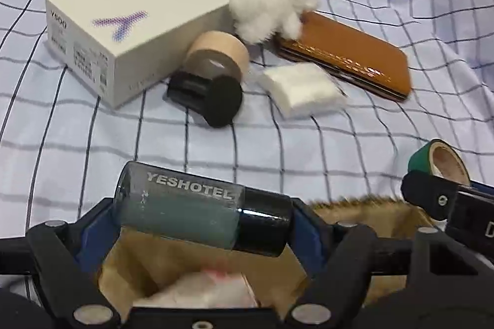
Question: in the frame, does the cotton wad sit left or right of the brown case @ <354, 57>?
Answer: Left

Question: Is the brown case @ <354, 57> positioned on the right or on the left of the white box @ <136, 22>, as seen in the image?
Answer: Right

Question: To get the brown case @ <354, 57> over to the small bottle, would it have to go right or left in the image?
Answer: Left

Question: From the camera's view, to reach the checked cloth @ <2, 119>, which way must the cotton wad travel horizontally?
Answer: Left

Question: in terms of distance from the camera, is the small bottle farther or closer than the checked cloth @ <2, 119>?
Answer: Closer

